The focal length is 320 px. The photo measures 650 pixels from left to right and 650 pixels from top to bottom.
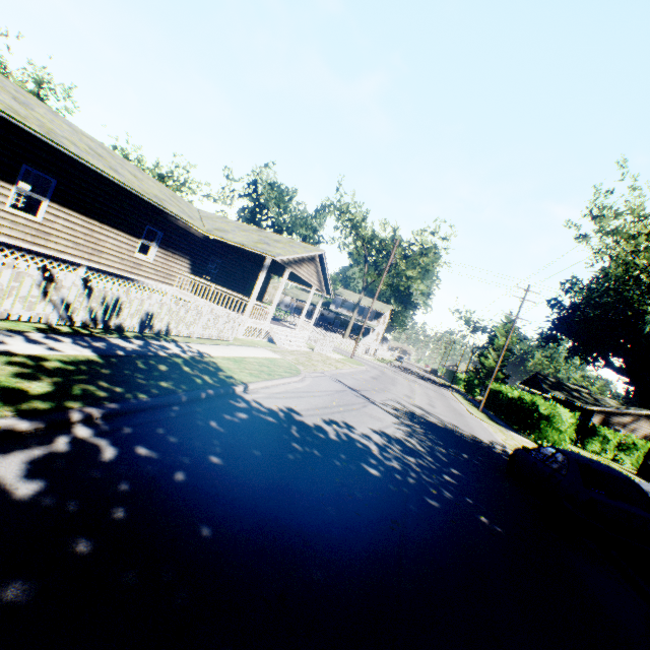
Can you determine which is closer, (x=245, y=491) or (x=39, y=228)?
(x=245, y=491)

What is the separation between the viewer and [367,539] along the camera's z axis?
4.20 metres

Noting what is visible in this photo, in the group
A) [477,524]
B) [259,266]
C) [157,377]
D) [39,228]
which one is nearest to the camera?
[477,524]

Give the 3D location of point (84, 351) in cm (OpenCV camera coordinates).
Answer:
(-478, 54, 647)

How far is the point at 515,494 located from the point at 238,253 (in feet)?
62.8

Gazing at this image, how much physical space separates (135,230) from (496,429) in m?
23.6

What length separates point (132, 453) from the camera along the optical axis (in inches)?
161

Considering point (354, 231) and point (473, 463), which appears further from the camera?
point (354, 231)

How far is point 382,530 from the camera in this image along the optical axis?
454 cm

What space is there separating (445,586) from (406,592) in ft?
2.25

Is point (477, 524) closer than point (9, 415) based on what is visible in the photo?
No

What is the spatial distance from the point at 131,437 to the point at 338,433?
477 centimetres

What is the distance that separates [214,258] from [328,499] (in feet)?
60.0

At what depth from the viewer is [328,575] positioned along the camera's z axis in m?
3.35

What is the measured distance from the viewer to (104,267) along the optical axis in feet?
46.0

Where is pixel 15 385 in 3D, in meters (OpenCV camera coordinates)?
(-4.13, 0.81, 4.34)

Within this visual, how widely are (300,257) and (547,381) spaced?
40.2m

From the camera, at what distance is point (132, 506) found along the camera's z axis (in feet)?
10.7

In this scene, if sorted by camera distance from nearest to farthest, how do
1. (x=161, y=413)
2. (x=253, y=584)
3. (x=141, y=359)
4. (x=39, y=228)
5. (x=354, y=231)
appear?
(x=253, y=584)
(x=161, y=413)
(x=141, y=359)
(x=39, y=228)
(x=354, y=231)

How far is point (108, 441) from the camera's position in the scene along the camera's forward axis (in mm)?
4137

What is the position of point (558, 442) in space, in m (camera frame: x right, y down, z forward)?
(14.99, 7.55, 20.91)

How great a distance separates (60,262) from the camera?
12570 millimetres

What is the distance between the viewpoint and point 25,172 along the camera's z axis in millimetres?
18453
